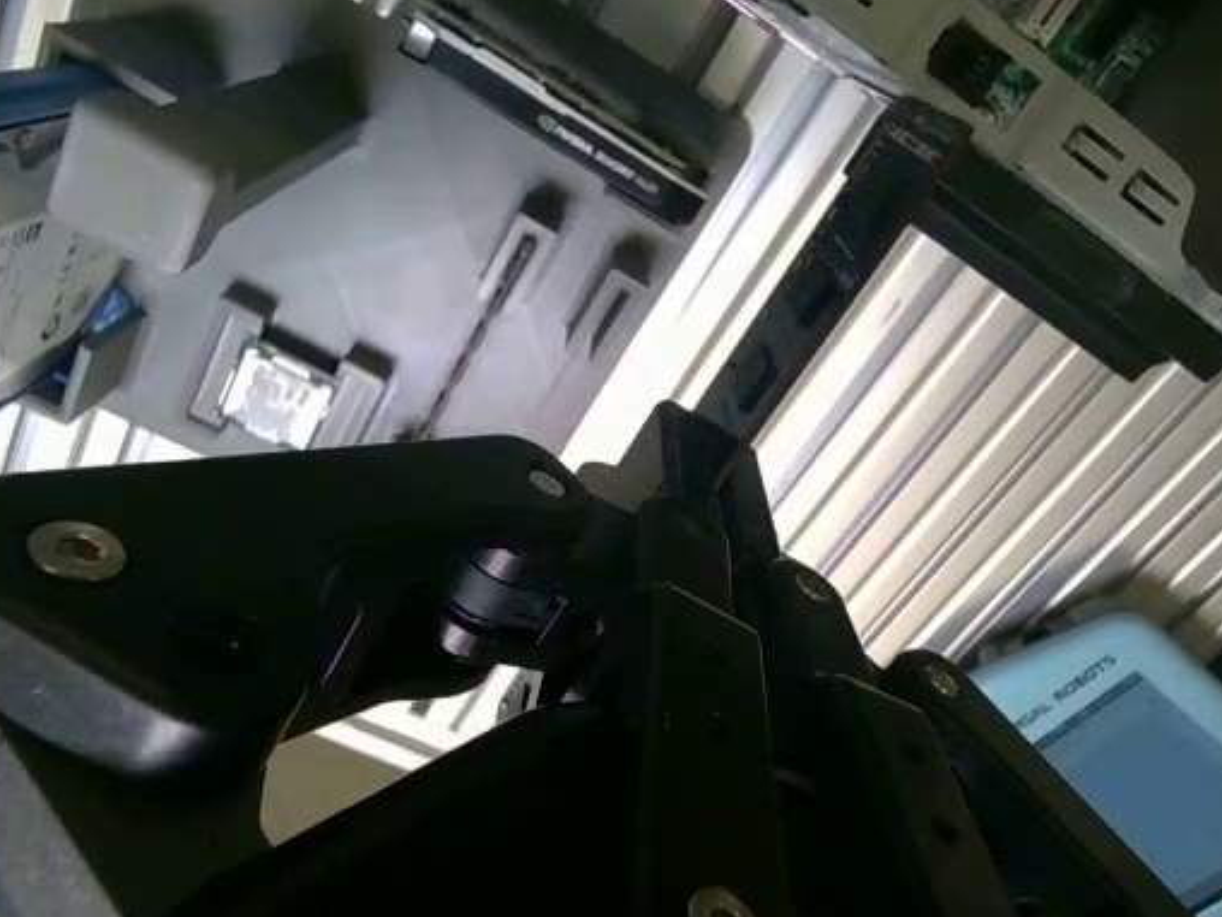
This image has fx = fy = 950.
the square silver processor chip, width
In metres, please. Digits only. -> 0.036
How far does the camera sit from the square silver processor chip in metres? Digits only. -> 0.353
